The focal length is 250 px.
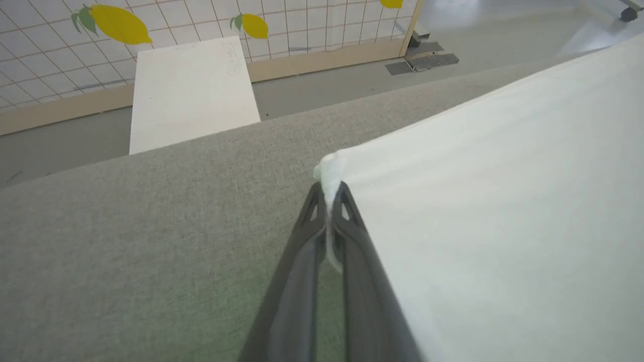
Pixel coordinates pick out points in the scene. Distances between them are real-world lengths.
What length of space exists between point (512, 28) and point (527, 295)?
1.15 m

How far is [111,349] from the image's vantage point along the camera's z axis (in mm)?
99

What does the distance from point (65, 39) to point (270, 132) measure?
1.959 feet

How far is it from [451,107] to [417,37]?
2.222 ft

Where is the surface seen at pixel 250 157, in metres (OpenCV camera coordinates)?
(-0.046, -0.009, 0.157)

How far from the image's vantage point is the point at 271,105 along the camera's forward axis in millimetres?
664

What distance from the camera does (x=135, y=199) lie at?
0.14 meters

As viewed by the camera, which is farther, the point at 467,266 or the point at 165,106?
the point at 165,106

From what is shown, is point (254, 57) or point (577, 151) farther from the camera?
point (254, 57)

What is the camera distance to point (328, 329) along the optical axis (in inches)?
4.08

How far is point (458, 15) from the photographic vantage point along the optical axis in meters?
0.92

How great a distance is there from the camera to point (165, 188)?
14.3cm

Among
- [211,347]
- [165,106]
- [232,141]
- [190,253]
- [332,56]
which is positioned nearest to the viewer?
[211,347]

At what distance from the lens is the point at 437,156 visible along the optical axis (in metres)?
0.17

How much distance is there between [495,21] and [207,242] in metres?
1.23

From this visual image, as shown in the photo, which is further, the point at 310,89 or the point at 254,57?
the point at 310,89

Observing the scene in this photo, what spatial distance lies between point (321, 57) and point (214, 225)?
0.66 metres

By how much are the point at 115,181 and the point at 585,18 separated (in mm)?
1616

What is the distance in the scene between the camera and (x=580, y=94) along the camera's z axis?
19.8 centimetres

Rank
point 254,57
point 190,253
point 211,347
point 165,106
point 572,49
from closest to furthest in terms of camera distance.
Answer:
point 211,347, point 190,253, point 165,106, point 254,57, point 572,49

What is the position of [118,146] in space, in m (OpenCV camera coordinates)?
(-0.491, -0.062, 0.580)

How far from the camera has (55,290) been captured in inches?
4.34

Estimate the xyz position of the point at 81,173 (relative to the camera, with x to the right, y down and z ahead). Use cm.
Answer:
(-15.7, 0.1, 15.4)
